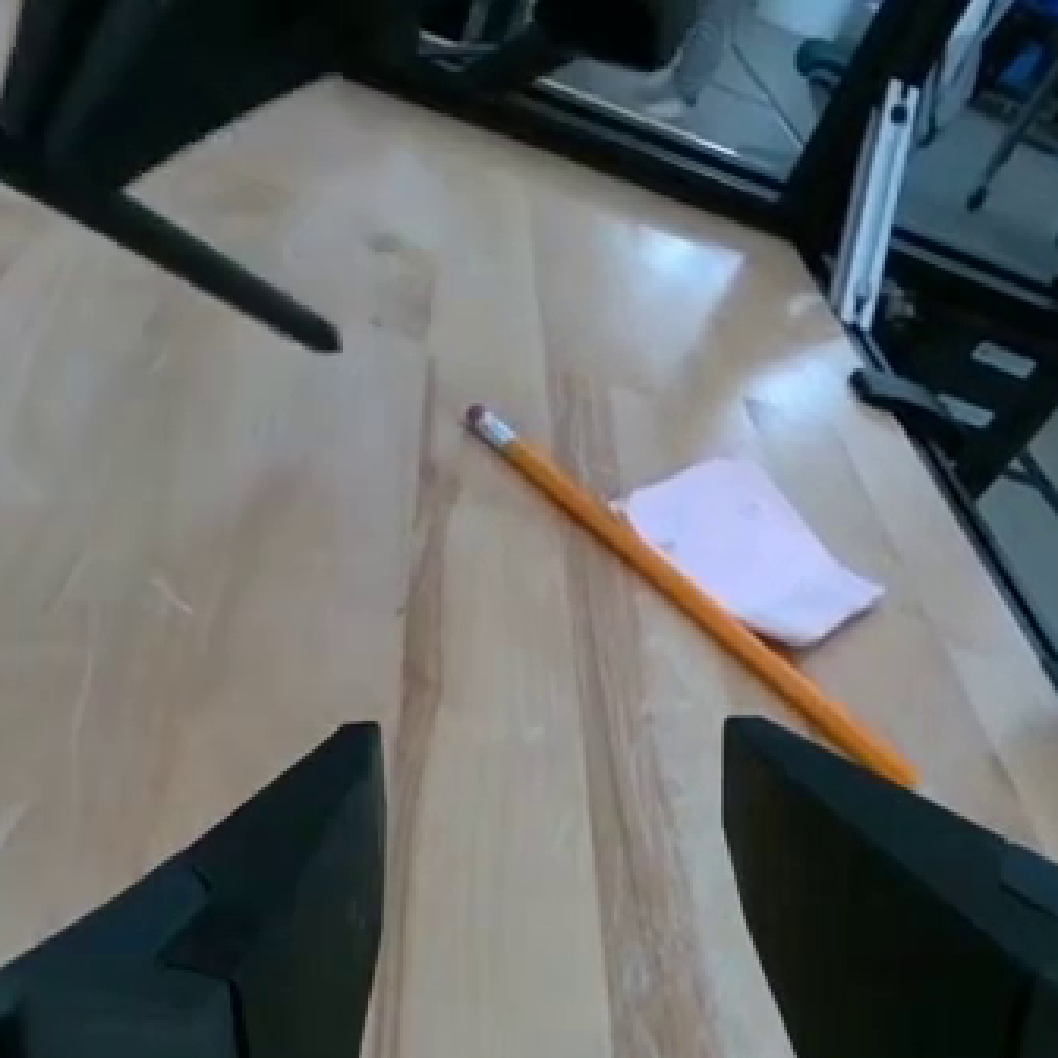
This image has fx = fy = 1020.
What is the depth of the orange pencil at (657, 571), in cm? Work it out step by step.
True size ~ 17.3 cm
Opposite edges: (471, 414), (911, 786)
Apparent size = sqrt((911 - 471)**2 + (786 - 414)**2) = 576 px
Depth = focal length * true size / apparent size = 1020 * 17.3 / 576 = 30.6 cm
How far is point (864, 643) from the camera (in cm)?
32.2
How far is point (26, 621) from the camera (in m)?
0.218
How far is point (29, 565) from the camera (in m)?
0.231
